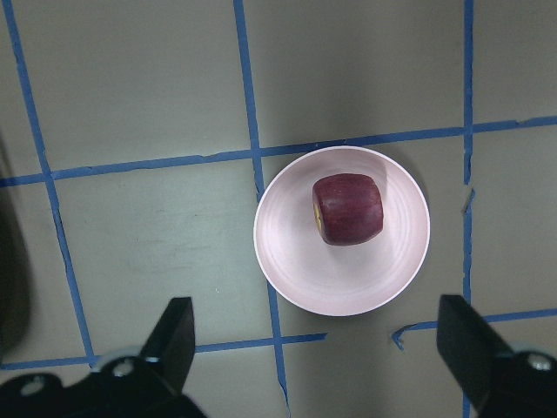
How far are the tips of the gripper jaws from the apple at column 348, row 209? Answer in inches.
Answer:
~9.7 inches
